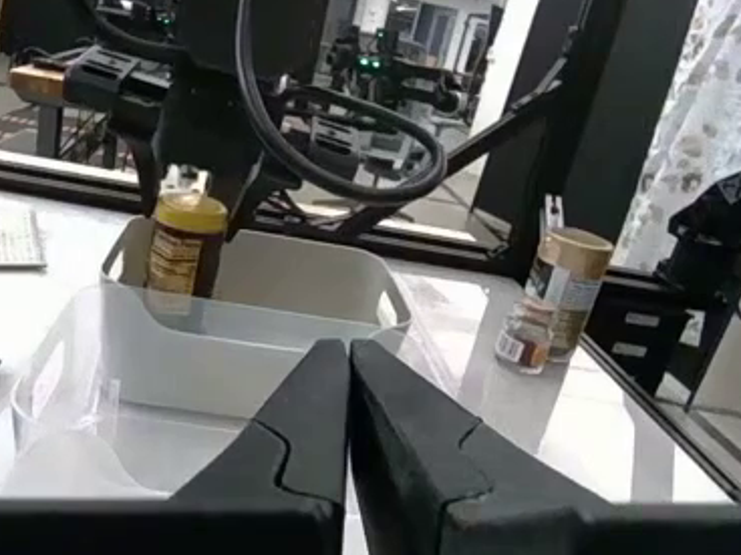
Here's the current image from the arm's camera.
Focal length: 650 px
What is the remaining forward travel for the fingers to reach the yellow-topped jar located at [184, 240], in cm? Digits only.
30.0

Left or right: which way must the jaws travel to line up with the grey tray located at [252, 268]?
left

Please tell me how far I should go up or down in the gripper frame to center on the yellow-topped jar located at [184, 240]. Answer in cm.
7.6 down

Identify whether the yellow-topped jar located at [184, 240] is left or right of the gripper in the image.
left

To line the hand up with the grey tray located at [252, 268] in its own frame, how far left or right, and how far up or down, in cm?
4.3 left, 12.8 down

